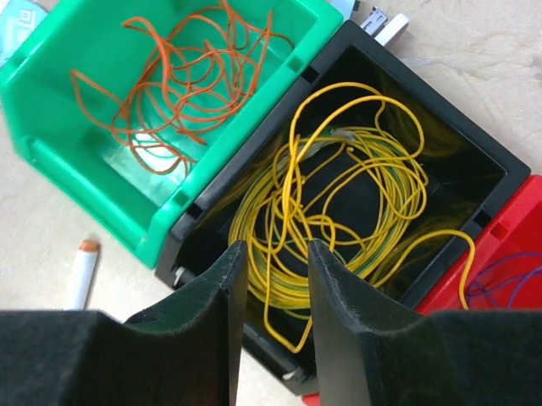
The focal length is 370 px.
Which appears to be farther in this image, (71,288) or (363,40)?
(71,288)

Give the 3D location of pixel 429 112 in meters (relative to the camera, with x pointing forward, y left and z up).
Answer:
(0.184, -0.080, 0.046)

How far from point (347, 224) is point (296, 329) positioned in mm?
80

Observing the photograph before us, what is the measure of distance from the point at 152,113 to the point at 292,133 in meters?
0.13

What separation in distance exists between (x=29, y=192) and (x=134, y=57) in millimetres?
128

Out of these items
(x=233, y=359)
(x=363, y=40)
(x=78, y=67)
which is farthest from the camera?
(x=78, y=67)

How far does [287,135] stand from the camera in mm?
204

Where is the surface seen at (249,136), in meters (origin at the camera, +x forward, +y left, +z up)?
(0.187, 0.011, 0.033)

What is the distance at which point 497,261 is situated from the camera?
0.771ft

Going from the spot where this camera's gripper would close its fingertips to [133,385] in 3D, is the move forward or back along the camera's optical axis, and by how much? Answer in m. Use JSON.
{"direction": "back", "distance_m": 0.107}

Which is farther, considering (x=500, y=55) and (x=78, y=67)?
(x=500, y=55)

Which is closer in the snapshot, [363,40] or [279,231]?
[363,40]

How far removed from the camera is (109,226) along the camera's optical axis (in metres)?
0.23

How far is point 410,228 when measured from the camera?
24.5 centimetres

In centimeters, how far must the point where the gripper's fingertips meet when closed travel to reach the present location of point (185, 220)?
5.9

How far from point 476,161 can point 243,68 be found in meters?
0.16

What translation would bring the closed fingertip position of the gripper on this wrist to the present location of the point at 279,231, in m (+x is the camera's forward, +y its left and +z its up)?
(0.098, -0.003, -0.001)

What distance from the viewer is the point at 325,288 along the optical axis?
0.09m

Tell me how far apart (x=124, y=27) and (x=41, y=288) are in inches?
7.60

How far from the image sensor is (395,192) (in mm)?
244

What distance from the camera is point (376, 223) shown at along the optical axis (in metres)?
0.25

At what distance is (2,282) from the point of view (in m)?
0.27

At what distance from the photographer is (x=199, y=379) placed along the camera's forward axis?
6.0cm

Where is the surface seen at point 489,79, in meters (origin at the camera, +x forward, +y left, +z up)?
(0.256, -0.155, 0.088)

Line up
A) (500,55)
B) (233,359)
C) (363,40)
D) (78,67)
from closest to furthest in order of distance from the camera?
(233,359) → (363,40) → (78,67) → (500,55)

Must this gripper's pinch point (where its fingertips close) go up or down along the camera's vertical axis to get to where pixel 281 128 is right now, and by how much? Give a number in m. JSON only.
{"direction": "up", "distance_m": 0.056}

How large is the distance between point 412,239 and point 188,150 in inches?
6.39
